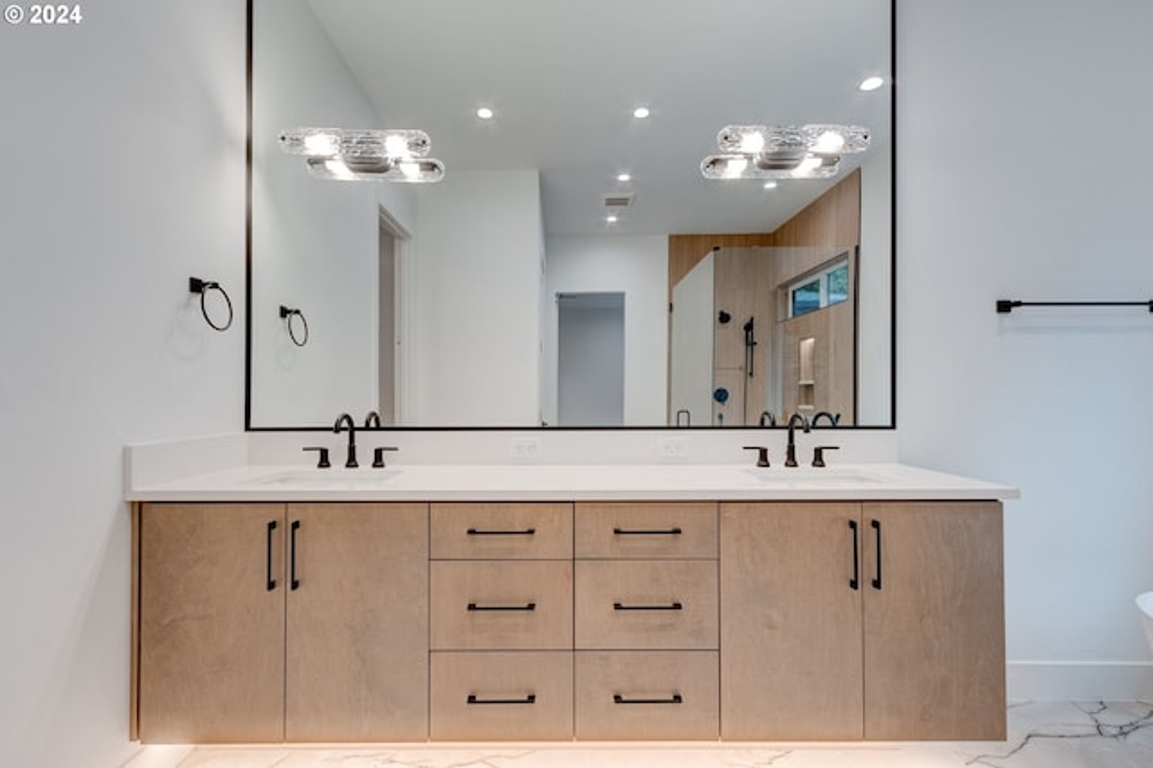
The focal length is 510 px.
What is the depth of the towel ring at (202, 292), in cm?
162.1
